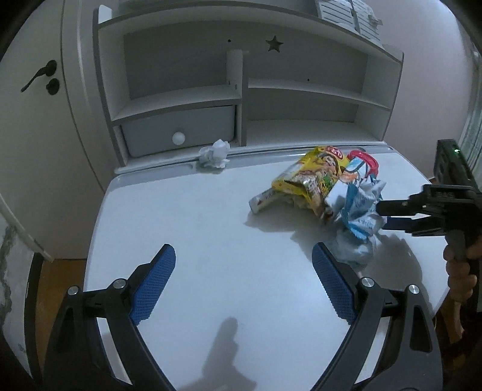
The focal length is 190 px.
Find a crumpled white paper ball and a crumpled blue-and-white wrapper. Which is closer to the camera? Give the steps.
Crumpled white paper ball: at (214, 154), depth: about 29.7 cm
Crumpled blue-and-white wrapper: at (361, 216), depth: about 18.8 cm
Comparison: 18.8 < 29.7
Answer: crumpled blue-and-white wrapper
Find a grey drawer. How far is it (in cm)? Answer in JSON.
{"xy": [177, 129], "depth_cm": 32.7}
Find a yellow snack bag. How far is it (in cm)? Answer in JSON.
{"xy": [313, 177], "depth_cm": 20.7}
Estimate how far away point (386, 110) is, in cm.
39.3
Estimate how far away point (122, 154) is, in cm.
30.7
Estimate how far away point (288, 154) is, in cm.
36.5
